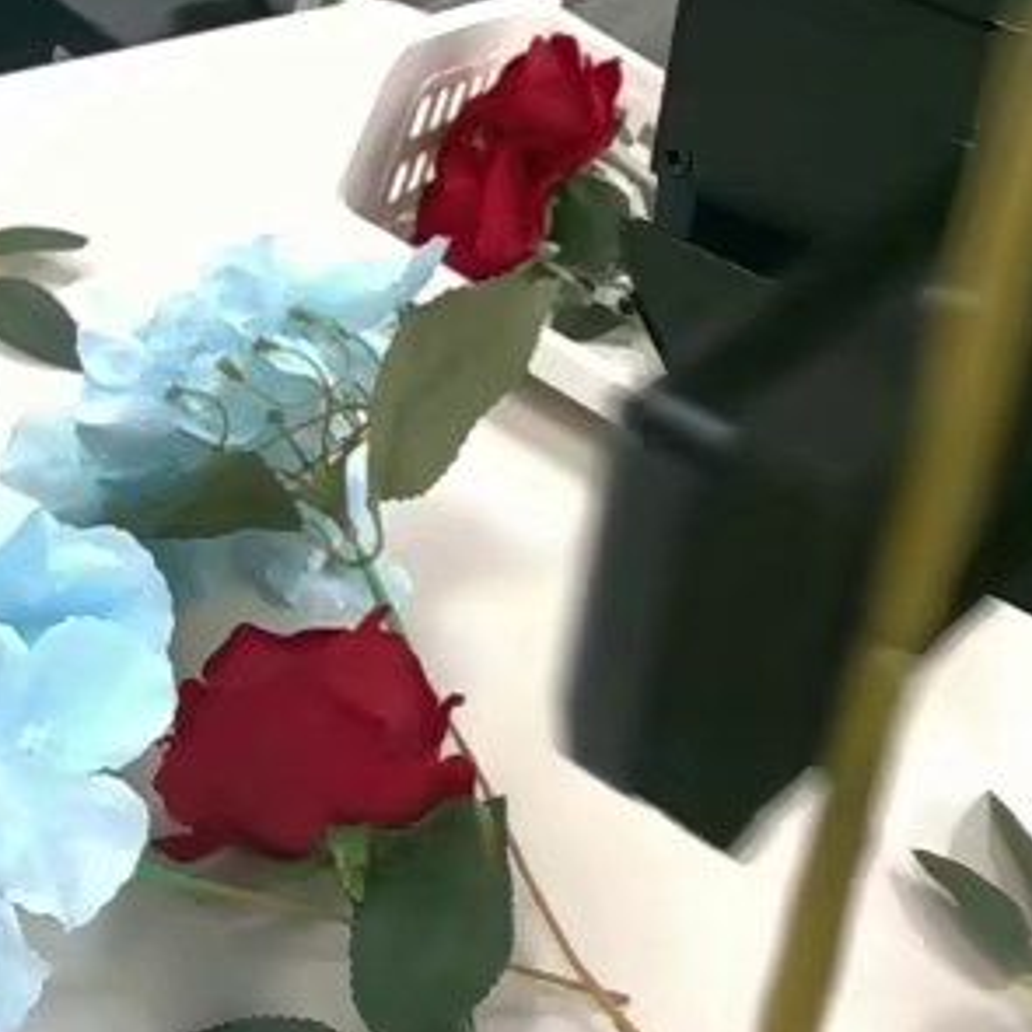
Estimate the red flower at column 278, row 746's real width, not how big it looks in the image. Close to 7.6 cm.
